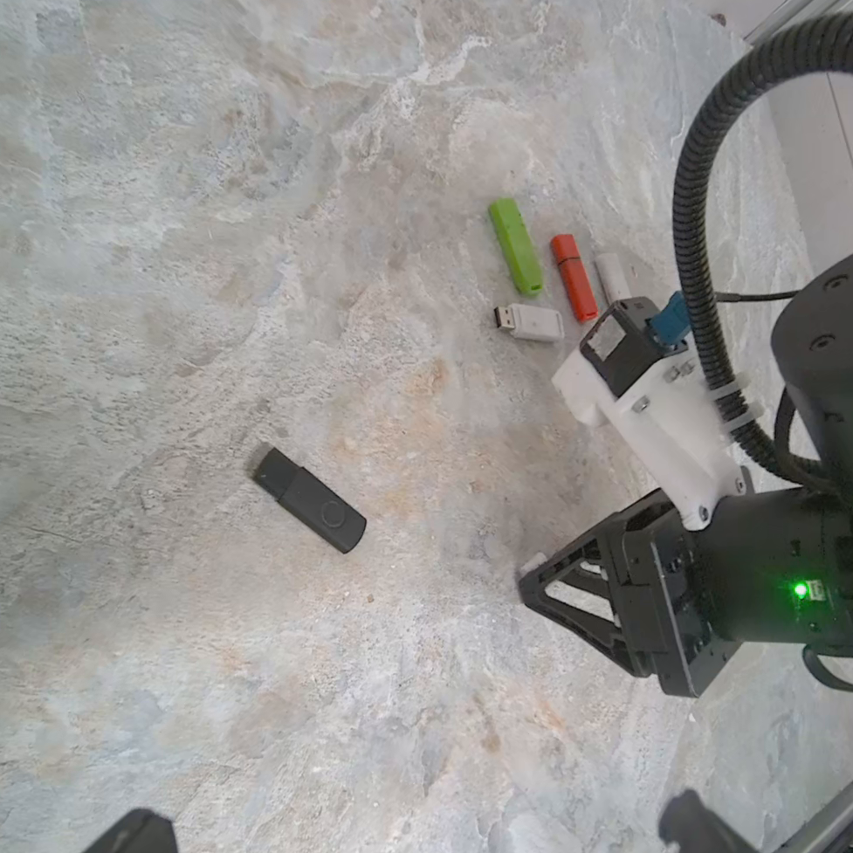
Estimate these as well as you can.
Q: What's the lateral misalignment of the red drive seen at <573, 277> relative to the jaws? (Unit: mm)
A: Right 98 millimetres.
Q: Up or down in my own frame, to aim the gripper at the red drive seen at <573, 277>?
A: Up.
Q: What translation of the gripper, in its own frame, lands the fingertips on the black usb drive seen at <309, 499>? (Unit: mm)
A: Left 49 millimetres, down 27 millimetres and forward 162 millimetres.
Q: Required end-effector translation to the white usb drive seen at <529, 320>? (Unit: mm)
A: Right 63 millimetres, up 18 millimetres and forward 294 millimetres.
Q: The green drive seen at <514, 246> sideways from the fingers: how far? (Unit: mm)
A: Right 55 millimetres.
